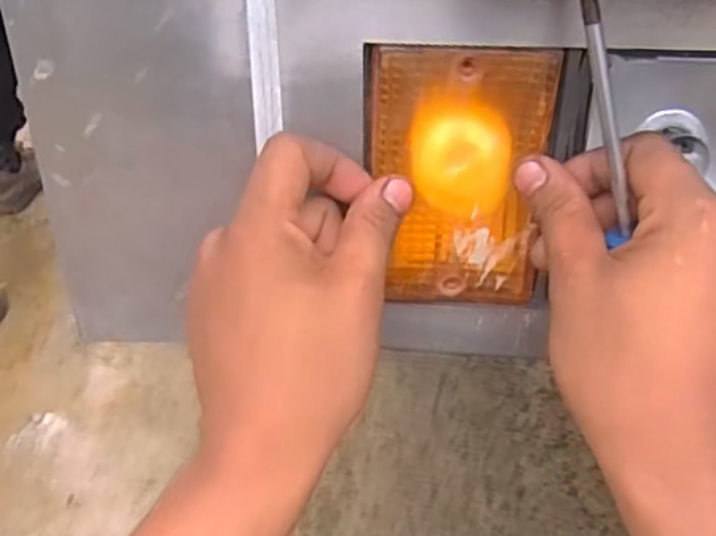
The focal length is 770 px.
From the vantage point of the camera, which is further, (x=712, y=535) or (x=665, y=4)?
(x=665, y=4)

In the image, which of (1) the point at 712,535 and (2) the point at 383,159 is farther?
(2) the point at 383,159

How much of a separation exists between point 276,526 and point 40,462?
1017mm

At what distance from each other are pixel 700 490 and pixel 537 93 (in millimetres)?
161

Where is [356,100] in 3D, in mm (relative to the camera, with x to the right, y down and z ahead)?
(-1, -69, 319)

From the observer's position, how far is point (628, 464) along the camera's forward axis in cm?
26.3

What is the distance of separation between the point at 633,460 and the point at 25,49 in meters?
0.281

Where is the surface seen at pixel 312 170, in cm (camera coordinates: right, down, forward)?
(-1.8, -3.9, 31.1)

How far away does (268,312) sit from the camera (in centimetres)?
27.7

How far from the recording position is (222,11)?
30.5 cm

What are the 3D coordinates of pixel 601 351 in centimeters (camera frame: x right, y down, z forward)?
(8.6, 3.0, 27.3)

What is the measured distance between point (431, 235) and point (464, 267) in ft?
0.073

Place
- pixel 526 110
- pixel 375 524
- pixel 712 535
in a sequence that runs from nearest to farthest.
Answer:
1. pixel 712 535
2. pixel 526 110
3. pixel 375 524

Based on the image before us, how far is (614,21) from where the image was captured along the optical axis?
293 millimetres

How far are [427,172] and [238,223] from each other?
89 millimetres

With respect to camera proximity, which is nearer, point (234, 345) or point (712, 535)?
point (712, 535)

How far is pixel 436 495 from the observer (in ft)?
3.697

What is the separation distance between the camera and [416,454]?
118.8 centimetres

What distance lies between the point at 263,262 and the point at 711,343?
0.157 metres

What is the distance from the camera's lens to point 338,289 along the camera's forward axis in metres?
0.286

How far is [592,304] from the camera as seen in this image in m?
0.277

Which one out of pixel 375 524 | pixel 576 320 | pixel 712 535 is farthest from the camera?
pixel 375 524

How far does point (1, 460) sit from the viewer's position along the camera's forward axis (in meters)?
1.165
